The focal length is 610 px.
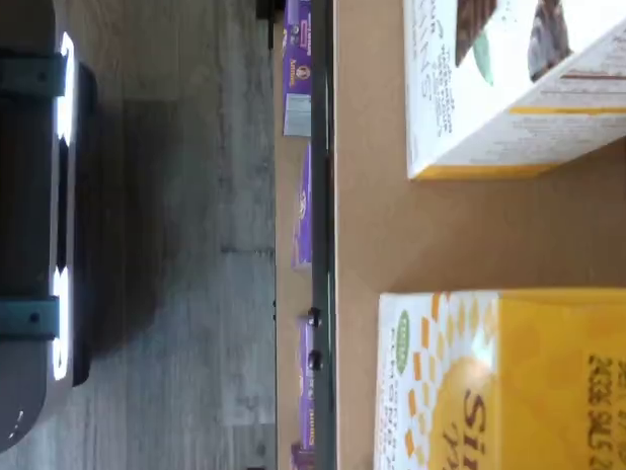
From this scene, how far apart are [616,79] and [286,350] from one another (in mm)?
788

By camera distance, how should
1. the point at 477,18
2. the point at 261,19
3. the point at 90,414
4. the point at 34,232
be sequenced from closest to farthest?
1. the point at 477,18
2. the point at 34,232
3. the point at 90,414
4. the point at 261,19

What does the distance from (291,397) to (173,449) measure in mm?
207

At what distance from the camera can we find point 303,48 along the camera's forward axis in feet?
2.353

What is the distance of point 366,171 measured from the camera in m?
0.246

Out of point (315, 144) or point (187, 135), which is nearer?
point (315, 144)

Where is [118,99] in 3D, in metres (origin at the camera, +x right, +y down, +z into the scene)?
(-0.308, -0.213, 0.975)

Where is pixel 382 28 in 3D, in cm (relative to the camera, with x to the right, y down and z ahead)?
(2.8, -8.4, 25.2)

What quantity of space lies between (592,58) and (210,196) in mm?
880

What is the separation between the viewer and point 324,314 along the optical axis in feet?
0.901

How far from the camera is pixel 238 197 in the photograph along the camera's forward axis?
97.6 cm

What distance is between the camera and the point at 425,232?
0.245 m

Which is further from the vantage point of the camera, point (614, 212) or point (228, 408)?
point (228, 408)

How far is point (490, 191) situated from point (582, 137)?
6.6 centimetres

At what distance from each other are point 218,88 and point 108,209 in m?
0.258

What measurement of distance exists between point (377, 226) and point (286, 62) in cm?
53.5

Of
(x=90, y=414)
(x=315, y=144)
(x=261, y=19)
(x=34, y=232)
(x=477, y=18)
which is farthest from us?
(x=261, y=19)

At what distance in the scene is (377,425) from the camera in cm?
22.9

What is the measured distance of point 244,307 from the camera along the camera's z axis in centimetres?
95.8

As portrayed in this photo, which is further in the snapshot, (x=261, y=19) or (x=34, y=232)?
(x=261, y=19)

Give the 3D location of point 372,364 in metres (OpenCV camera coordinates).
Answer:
(0.023, 0.050, 0.237)

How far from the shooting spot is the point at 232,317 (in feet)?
3.132

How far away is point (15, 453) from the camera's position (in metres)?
0.909
